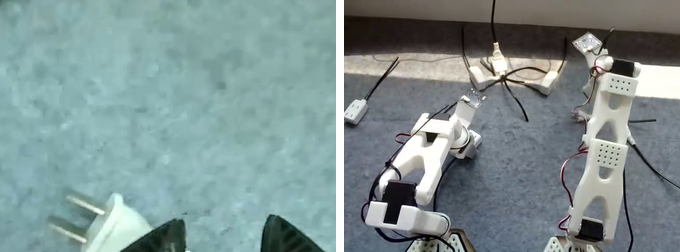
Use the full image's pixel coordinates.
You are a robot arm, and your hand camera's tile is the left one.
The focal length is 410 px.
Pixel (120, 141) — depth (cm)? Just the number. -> 15.1
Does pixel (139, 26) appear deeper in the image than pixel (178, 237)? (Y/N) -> Y
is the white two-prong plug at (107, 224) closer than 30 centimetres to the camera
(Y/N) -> Y
